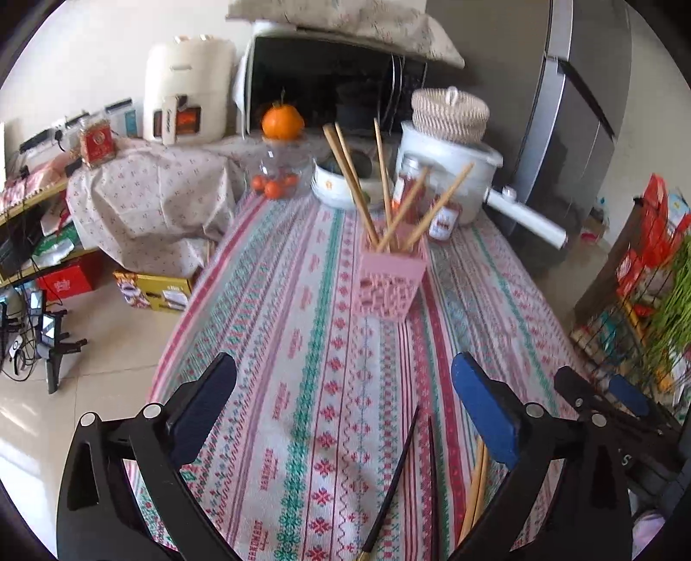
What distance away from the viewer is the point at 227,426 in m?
0.205

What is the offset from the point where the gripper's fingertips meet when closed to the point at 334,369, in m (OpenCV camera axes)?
(-0.012, 0.059, 0.143)

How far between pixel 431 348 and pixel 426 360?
2.1 cm

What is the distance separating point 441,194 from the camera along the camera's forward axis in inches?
16.51

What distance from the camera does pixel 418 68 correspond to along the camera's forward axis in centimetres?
52.1

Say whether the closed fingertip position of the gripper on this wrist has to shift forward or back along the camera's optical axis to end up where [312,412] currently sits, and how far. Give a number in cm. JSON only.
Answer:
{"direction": "forward", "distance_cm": 10.2}

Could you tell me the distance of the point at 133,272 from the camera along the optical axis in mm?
563

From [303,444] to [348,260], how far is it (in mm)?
281

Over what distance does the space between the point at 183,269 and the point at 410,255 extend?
658 millimetres

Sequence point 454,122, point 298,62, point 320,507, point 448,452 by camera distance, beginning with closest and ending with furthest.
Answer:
point 320,507 → point 448,452 → point 454,122 → point 298,62

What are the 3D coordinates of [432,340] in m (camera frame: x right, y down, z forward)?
(0.109, 0.074, 0.319)

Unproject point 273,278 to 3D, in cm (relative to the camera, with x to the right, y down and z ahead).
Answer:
(-10.1, -0.4, 36.2)

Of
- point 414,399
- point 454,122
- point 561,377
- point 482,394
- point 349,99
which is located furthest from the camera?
point 349,99

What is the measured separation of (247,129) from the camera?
0.505m

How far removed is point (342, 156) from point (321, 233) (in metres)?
0.250

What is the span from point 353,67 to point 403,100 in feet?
0.553

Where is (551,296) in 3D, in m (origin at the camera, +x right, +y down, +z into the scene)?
(0.961, 0.069, 0.970)

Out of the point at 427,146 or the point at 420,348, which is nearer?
the point at 420,348

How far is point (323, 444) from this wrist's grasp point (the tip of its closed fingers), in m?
0.138

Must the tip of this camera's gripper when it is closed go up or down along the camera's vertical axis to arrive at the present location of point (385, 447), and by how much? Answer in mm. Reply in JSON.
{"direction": "down", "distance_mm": 120}

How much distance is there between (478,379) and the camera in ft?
0.286

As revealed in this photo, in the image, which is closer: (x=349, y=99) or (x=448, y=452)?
(x=448, y=452)

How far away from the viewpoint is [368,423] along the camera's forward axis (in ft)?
0.756

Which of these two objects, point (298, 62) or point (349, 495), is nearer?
point (349, 495)

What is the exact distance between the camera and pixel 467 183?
465mm

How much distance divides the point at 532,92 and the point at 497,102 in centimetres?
12.4

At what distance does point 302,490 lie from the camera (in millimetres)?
173
